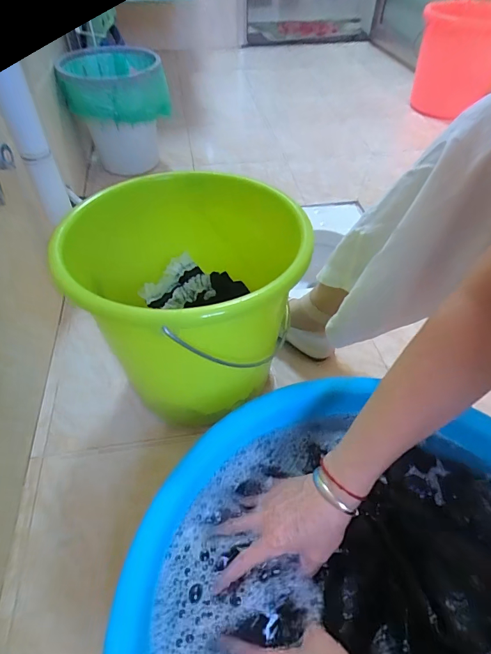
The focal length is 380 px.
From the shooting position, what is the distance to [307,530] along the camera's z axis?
14.02 inches

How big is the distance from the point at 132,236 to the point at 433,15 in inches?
58.82

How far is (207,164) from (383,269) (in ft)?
2.973

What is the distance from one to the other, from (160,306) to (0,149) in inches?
11.17

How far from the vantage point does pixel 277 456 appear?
17.76 inches

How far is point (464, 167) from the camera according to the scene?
0.362m

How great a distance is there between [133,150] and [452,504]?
1.092 m

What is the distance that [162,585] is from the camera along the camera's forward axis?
362mm

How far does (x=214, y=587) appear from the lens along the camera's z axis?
1.206ft

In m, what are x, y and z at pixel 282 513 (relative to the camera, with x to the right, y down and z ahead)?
(0.037, 0.189, 0.383)

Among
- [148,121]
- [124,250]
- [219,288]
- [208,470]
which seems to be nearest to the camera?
[208,470]

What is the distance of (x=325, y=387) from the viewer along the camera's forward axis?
47.4 cm

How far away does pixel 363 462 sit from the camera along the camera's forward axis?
0.350m

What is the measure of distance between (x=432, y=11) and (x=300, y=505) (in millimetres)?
1764

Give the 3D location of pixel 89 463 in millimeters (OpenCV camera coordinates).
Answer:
(-241, 211, 584)

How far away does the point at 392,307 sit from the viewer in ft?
1.646

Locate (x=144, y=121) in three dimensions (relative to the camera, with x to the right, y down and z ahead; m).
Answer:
(-0.267, -0.543, 0.994)

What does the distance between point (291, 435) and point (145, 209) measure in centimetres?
38.1

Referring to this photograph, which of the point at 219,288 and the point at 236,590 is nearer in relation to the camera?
the point at 236,590

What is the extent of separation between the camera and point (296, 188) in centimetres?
117.3

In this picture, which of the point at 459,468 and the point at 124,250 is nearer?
the point at 459,468

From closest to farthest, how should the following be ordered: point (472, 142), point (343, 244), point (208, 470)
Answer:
point (472, 142) < point (208, 470) < point (343, 244)

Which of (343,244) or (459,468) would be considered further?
(343,244)
